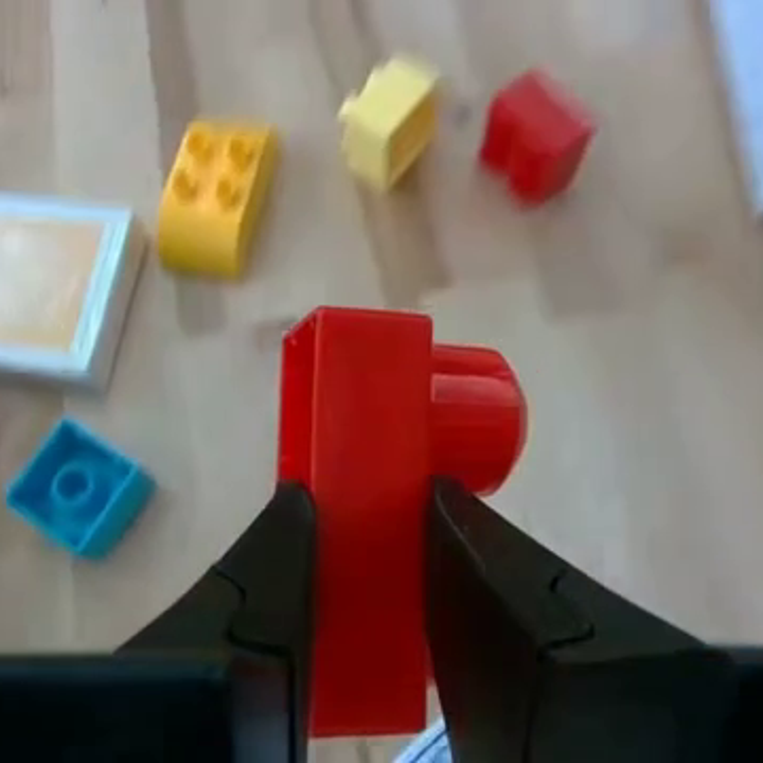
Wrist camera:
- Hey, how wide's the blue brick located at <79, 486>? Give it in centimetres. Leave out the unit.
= 3.9
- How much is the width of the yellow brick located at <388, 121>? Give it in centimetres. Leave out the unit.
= 4.4
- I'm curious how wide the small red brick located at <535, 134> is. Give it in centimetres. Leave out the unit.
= 3.8
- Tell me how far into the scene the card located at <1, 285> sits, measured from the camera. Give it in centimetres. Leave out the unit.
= 24.6
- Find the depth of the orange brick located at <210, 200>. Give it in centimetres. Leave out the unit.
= 24.9
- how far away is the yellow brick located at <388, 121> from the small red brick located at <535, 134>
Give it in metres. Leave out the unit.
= 0.050
